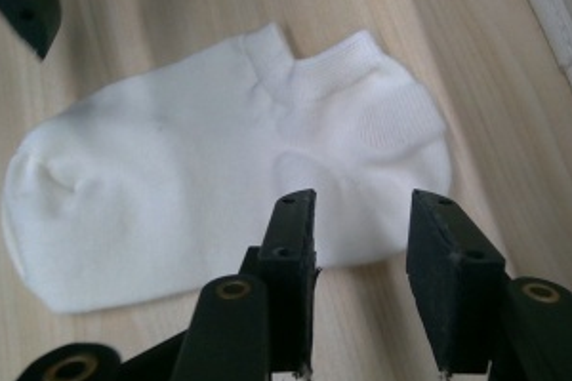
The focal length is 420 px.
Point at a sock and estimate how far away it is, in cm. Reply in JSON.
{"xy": [204, 183], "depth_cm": 14.7}
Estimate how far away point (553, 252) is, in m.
0.130
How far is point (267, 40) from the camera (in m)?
0.154
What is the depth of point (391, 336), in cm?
13.1
